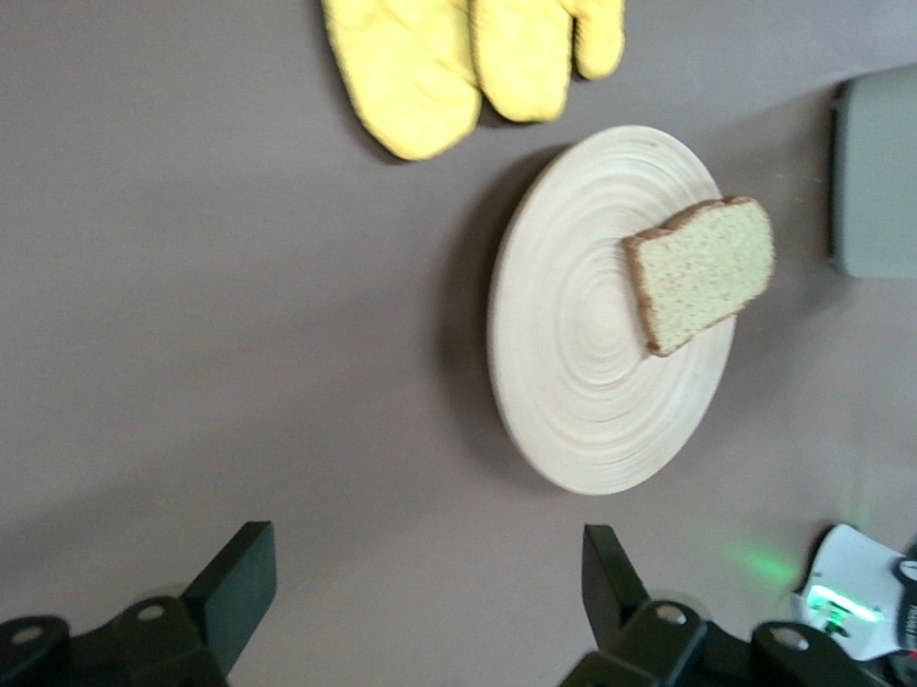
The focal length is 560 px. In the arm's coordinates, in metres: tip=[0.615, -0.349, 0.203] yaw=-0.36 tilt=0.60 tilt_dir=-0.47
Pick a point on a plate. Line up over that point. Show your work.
Plate: at (599, 411)
Going straight down, the gripper lands at: (253, 414)
Offset right in the picture ~ 0.276 m
Offset up in the picture ~ -0.039 m
Picture right, in the arm's axes = (cos(yaw), sin(yaw)) = (cos(-0.36), sin(-0.36)) = (0.936, -0.352)
Picture up, in the arm's axes = (-sin(yaw), cos(yaw)) = (0.352, 0.936)
Move = offset right * picture right + offset up * picture up = 0.276 * (0.936, -0.352) + (-0.039) * (0.352, 0.936) = (0.245, -0.134) m
New position = tip + move = (0.615, -0.349) + (0.245, -0.134) = (0.860, -0.483) m
Distance to move = sqrt(0.245**2 + (-0.134)**2) = 0.279 m
Lined up before the move (within 0.02 m)? 0.279 >= 0.02, so no
